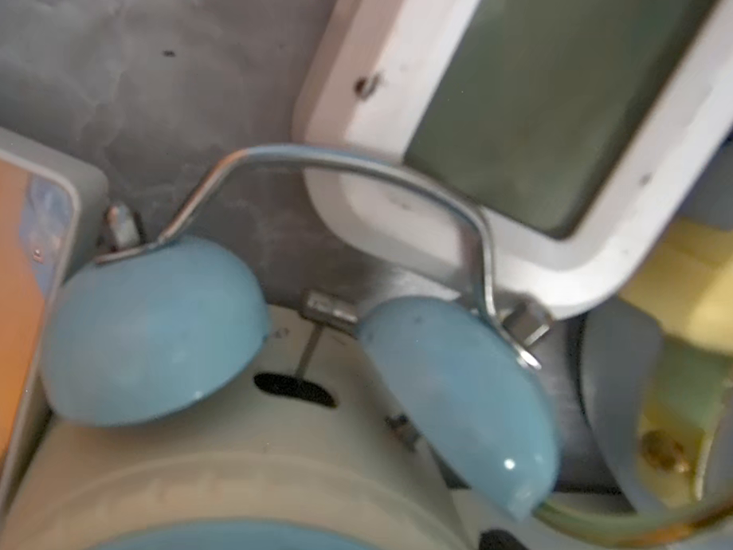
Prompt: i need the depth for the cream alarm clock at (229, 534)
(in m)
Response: Looks like 0.061m.

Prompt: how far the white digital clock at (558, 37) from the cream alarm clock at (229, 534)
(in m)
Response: I get 0.073m.

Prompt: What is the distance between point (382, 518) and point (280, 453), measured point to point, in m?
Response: roughly 0.014m

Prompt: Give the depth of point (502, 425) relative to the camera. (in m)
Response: Point (502, 425) sits about 0.075m away.

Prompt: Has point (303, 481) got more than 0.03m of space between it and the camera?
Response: yes

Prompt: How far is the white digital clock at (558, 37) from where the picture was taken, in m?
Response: Its depth is about 0.079m.

